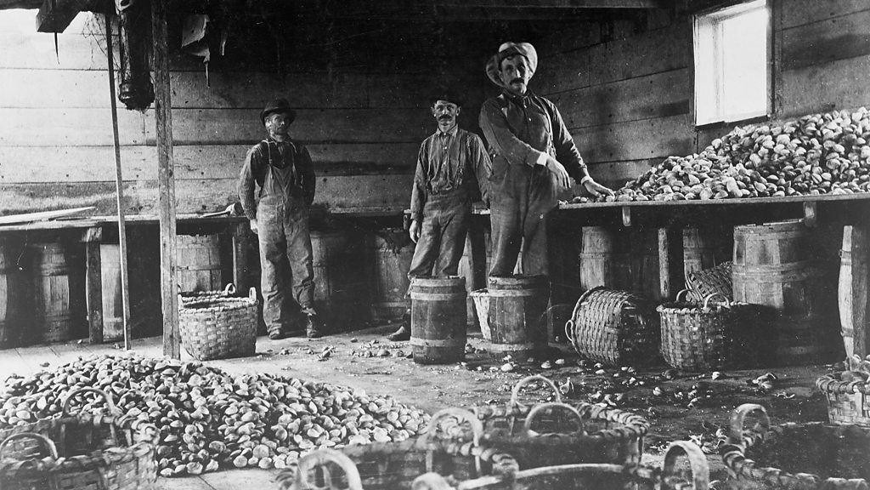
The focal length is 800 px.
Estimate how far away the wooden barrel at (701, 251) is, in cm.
556.6
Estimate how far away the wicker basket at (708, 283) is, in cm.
538.3
